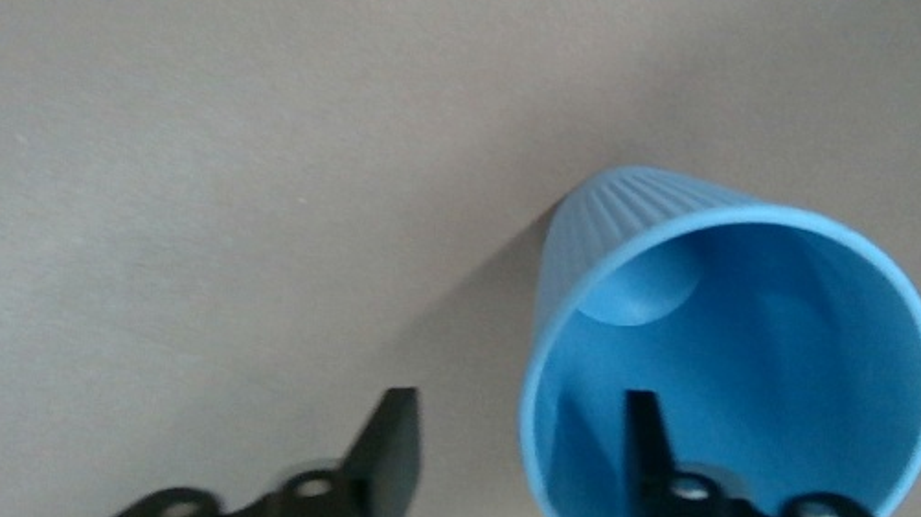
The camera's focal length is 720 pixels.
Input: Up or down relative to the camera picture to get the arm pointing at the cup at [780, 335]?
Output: up
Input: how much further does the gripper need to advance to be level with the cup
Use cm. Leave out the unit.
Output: 2.9
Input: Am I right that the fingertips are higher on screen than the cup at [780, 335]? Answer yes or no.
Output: No
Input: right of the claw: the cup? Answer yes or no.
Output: Yes
